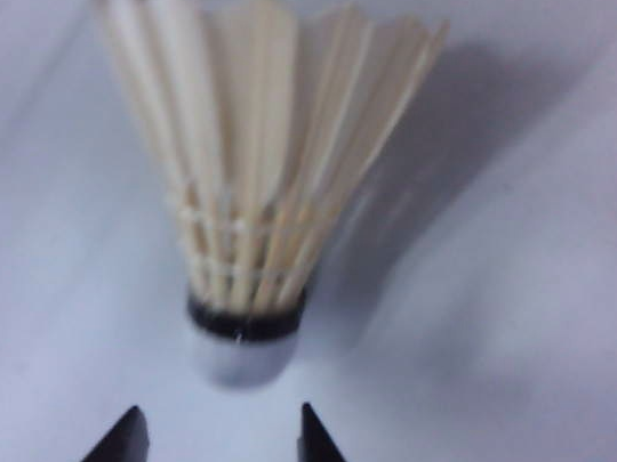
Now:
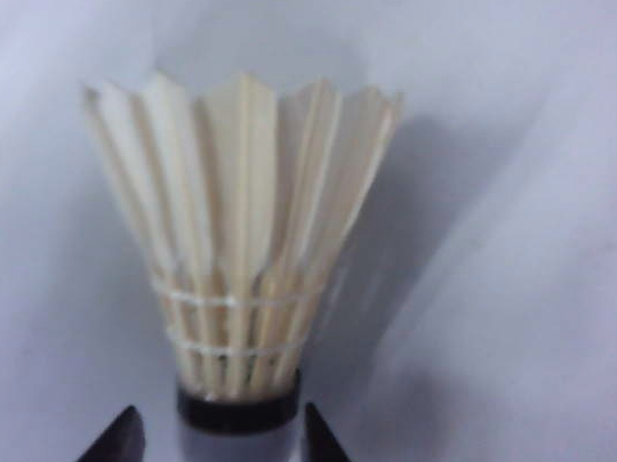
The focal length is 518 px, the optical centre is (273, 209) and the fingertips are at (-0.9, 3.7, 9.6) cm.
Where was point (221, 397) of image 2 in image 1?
[226, 309]
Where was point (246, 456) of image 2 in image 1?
[247, 361]
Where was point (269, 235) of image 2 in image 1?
[280, 168]
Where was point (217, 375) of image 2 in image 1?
[224, 289]
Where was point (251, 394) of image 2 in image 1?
[255, 309]
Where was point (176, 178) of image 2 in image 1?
[188, 100]
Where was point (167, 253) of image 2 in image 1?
[178, 172]
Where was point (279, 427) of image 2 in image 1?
[280, 339]
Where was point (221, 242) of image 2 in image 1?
[231, 168]
